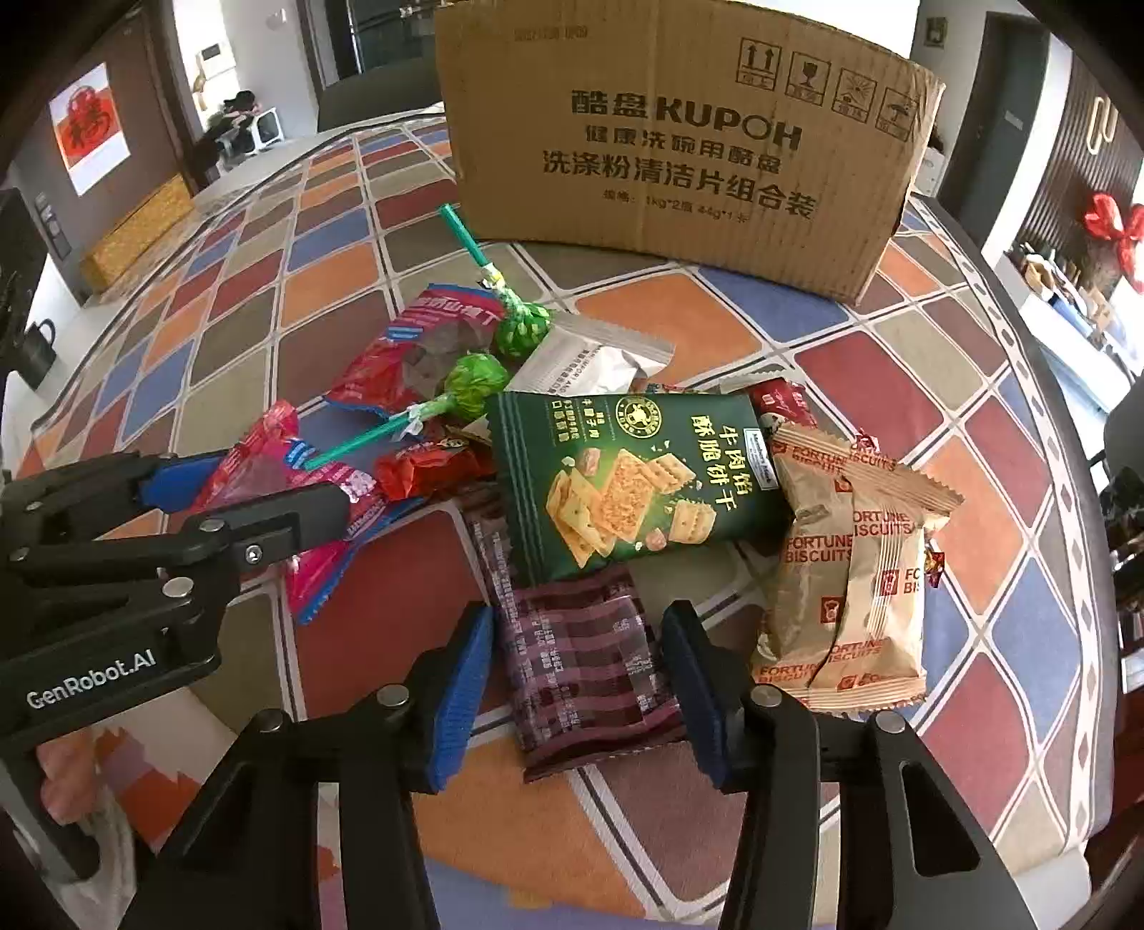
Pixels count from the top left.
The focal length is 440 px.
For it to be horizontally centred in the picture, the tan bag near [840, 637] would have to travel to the left.
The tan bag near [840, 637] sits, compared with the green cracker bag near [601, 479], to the right in the photo.
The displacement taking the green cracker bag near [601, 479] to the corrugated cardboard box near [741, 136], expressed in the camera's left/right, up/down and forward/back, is 0.065 m right, 0.152 m up and 0.024 m forward.
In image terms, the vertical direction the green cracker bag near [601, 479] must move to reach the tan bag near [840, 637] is down.
